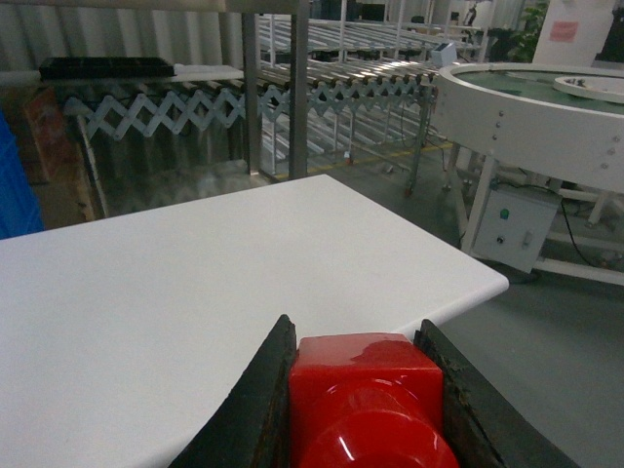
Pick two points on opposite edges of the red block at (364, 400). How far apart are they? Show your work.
Physical size ≈ 2.9 cm
Endpoints: (290, 400), (442, 400)
Size in the image = 442 - 290 = 152 px
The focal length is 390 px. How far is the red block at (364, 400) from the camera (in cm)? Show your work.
Depth = focal length * physical size / size in the image = 390 * 2.9 / 152 = 7.4 cm
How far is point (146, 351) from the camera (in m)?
0.435
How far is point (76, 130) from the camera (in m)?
1.427
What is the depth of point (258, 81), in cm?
183.3
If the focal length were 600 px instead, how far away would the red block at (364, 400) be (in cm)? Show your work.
Depth = focal length * physical size / size in the image = 600 * 2.9 / 152 = 11.4 cm
